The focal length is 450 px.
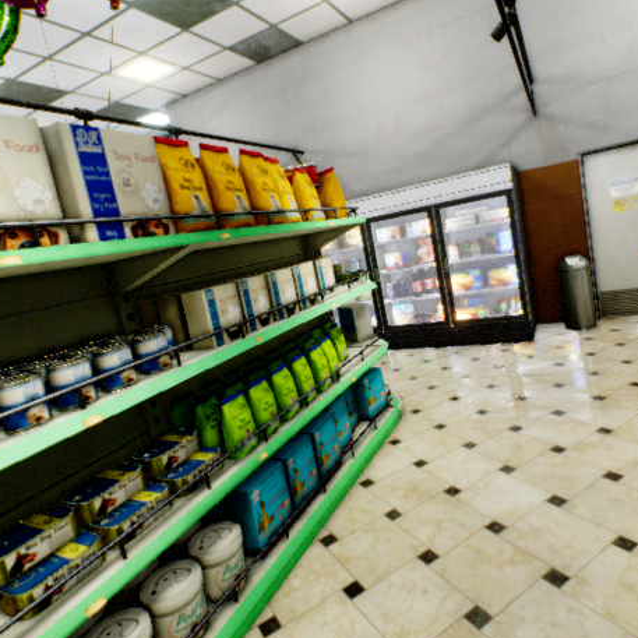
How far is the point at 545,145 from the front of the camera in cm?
589

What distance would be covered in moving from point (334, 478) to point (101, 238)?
7.29 ft

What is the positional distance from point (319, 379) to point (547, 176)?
192 inches

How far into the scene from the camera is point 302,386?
2.94m

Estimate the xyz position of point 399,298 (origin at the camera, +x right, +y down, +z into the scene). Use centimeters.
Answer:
(124, -33, 670)

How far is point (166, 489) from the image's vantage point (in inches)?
80.0

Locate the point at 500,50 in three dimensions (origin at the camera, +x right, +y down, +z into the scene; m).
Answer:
(2.49, -3.68, 5.87)

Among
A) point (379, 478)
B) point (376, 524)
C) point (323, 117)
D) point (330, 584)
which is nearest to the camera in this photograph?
point (330, 584)

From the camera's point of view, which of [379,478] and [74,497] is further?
[379,478]

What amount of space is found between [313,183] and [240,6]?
3.39 m

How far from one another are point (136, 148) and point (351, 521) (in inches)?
97.1

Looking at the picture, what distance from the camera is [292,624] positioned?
2.23 m

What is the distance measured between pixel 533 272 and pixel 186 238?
5698 millimetres

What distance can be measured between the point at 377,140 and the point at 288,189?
430 cm

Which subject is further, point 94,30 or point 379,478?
point 94,30

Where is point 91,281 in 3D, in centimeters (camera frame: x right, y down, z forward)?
(-116, -20, 233)

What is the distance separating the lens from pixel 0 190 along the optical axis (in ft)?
4.89

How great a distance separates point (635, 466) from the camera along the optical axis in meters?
2.82

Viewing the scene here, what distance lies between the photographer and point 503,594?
213cm

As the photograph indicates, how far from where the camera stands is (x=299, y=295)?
3.03m

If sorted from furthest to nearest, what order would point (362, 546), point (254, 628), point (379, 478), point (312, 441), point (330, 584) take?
point (379, 478), point (312, 441), point (362, 546), point (330, 584), point (254, 628)

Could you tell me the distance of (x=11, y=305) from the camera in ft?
6.57

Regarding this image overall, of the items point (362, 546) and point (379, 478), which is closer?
point (362, 546)
